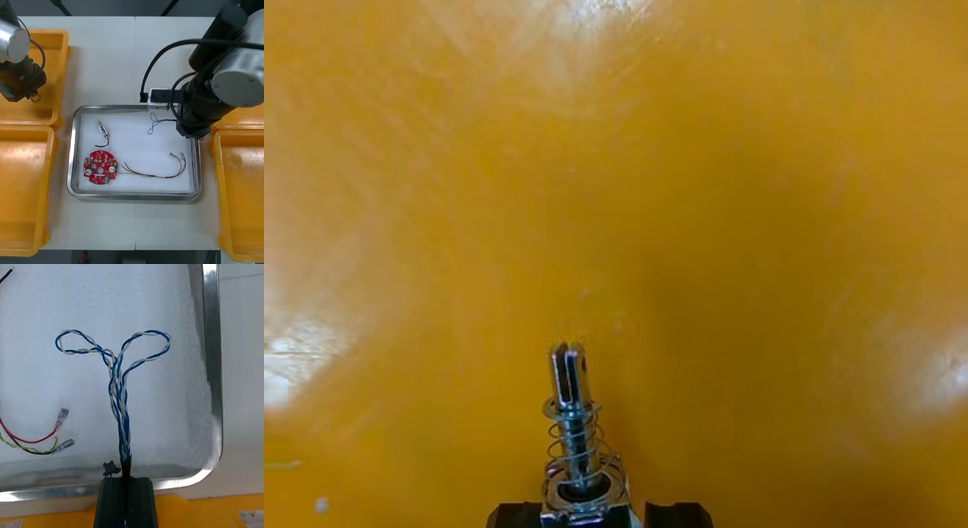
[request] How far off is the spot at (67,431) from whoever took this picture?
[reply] 8 in.
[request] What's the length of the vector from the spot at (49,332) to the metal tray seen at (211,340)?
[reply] 5 in.
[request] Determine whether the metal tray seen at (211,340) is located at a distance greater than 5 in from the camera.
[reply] Yes.
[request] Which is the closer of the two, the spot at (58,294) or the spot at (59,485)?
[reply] The spot at (58,294).
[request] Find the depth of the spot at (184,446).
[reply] 8 in.
